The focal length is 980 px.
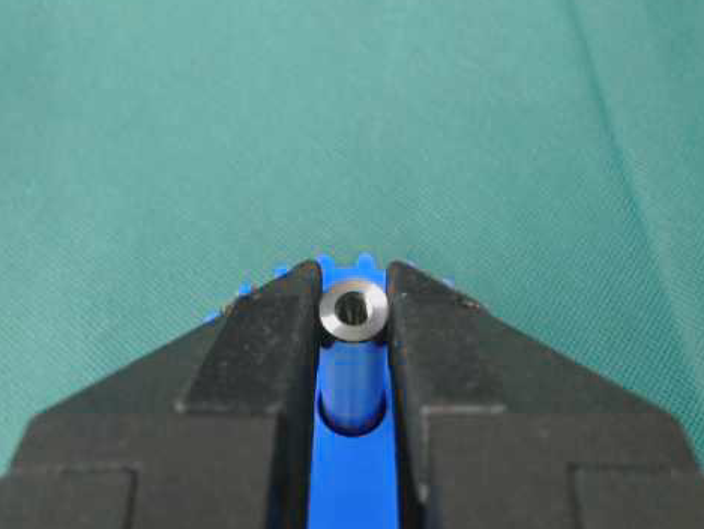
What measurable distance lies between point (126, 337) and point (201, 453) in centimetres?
16.2

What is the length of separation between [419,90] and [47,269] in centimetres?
11.4

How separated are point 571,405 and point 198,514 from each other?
1.58 inches

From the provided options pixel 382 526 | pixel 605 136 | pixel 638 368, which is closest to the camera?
pixel 382 526

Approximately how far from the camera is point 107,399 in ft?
0.327

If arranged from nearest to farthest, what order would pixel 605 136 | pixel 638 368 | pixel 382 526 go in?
1. pixel 382 526
2. pixel 638 368
3. pixel 605 136

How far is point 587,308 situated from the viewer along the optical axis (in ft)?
0.820

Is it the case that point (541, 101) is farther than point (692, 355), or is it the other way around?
point (541, 101)

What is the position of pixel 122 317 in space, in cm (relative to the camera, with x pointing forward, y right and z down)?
(24.6, -5.8, 1.3)

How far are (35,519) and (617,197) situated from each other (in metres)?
0.213

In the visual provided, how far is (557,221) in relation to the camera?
0.261 m

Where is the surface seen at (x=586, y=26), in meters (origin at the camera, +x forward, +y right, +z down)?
(0.291, 0.070, -0.071)

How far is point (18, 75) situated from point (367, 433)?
0.158 m

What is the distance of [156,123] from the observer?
0.893 feet

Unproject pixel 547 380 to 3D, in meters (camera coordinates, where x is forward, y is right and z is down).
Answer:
(0.104, 0.021, 0.012)

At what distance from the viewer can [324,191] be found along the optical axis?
0.264 meters

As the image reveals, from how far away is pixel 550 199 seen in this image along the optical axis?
264mm

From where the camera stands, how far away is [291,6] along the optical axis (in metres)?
0.292

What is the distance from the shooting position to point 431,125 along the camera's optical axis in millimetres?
274

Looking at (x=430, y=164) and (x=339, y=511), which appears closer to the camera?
(x=339, y=511)

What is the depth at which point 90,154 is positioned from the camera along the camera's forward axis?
0.878 ft

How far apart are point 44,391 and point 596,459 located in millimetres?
178
